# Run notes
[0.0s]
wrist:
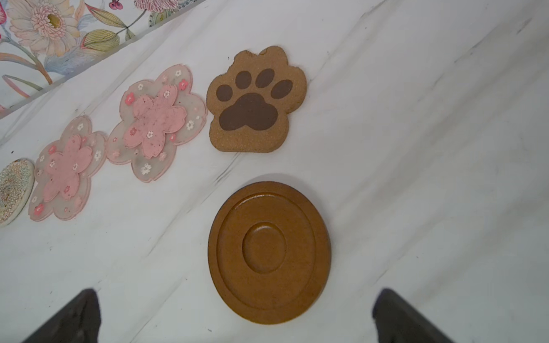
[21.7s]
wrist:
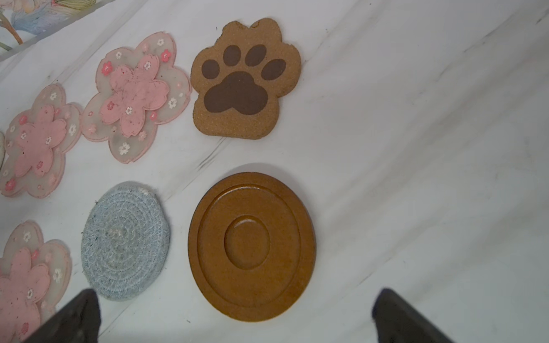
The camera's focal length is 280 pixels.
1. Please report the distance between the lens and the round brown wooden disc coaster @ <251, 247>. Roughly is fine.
24 cm
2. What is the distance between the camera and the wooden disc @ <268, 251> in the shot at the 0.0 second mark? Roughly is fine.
25 cm
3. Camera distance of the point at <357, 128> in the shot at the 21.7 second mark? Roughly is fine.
24 cm
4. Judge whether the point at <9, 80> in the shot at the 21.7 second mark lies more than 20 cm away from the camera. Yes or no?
yes
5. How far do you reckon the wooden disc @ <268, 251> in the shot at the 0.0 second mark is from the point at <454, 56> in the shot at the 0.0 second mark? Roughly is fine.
22 cm
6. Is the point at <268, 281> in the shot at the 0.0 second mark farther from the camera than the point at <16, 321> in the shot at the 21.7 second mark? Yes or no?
no
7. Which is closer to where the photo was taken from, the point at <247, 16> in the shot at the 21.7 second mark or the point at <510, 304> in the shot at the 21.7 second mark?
the point at <510, 304> in the shot at the 21.7 second mark
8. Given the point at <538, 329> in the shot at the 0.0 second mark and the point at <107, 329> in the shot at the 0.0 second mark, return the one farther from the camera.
the point at <107, 329> in the shot at the 0.0 second mark
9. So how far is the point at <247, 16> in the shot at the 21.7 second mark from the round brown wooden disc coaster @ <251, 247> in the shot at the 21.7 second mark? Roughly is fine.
22 cm
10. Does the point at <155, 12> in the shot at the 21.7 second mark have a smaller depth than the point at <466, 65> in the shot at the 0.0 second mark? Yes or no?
no
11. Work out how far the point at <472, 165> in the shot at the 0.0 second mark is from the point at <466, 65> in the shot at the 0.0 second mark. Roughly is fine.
8 cm
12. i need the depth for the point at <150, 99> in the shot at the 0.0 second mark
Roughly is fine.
36 cm
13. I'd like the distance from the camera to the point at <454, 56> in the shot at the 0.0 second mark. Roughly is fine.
26 cm
